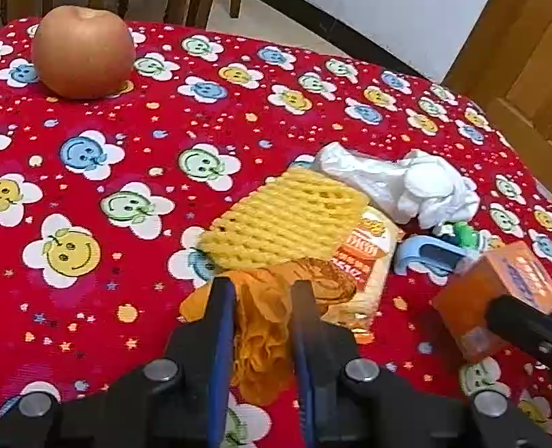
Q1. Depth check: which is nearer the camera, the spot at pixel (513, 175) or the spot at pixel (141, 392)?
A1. spot at pixel (141, 392)

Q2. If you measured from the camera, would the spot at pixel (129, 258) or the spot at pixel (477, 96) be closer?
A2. spot at pixel (129, 258)

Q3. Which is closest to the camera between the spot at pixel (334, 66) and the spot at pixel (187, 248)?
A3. spot at pixel (187, 248)

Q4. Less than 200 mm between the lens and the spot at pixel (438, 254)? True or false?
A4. false

